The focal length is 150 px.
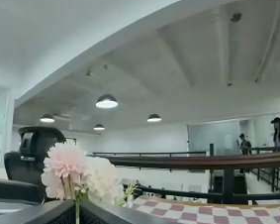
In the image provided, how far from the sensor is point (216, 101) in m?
6.597

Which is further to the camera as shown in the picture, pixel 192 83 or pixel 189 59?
pixel 192 83

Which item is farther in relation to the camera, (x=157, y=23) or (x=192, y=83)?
(x=192, y=83)

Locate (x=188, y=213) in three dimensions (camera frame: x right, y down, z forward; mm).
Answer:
(249, 437, 625)

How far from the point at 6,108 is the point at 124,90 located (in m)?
4.337

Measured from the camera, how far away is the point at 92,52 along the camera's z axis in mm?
1689

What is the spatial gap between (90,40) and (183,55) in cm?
361.8

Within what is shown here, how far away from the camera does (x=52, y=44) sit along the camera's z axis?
2195 millimetres

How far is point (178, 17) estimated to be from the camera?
137.7cm

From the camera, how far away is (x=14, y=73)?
8.718 feet

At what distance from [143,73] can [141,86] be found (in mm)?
675

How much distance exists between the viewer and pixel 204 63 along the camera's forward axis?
5128 millimetres

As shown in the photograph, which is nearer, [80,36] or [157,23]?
[157,23]

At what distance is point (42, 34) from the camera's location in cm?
253.9

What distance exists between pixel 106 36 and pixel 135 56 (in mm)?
2956

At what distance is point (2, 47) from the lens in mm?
2446

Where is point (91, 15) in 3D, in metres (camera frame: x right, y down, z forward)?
(-0.549, -1.319, 1.784)
